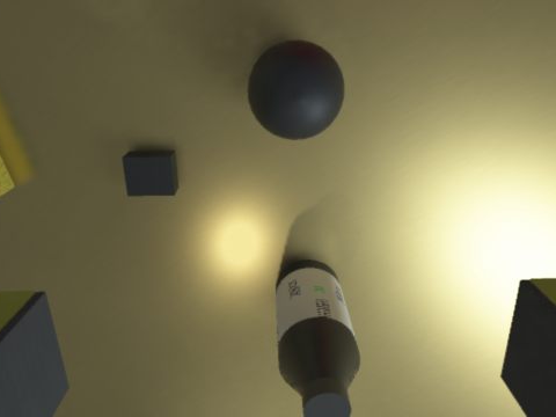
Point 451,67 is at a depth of 33.5 cm.
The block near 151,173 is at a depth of 34.1 cm.
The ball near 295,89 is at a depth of 27.3 cm.
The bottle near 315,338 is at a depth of 30.0 cm.
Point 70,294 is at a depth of 40.1 cm.
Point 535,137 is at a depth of 35.7 cm.
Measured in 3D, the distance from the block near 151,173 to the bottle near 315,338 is 17.3 cm.
